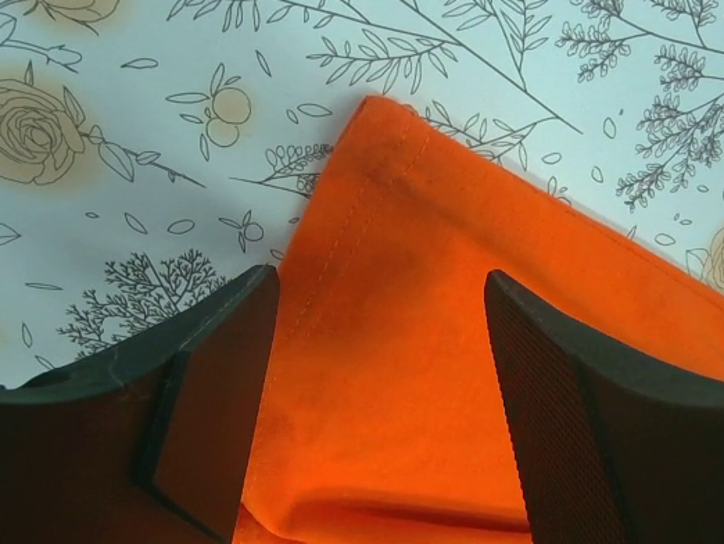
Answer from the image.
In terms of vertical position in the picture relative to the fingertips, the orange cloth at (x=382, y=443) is further down.
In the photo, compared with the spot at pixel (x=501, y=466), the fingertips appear higher.
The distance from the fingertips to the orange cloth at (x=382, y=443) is 78 millimeters.
